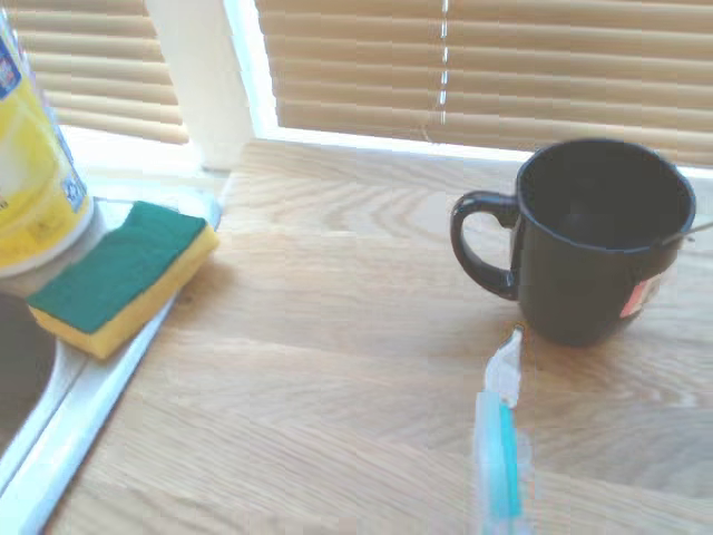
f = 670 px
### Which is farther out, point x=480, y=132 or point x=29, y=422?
point x=480, y=132

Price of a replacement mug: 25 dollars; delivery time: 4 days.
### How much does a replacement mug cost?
25 dollars

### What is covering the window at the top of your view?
Horizontal slatted blinds

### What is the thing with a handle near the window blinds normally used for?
It is normally used for drinking hot drinks such as tea or coffee.

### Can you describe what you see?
I see a wooden countertop by a window with blinds, with a black mug on the right, a green and yellow sponge at the edge of a sink on the left, and part of a yellow container beside it.

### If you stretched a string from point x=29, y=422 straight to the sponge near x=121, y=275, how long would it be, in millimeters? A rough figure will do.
94

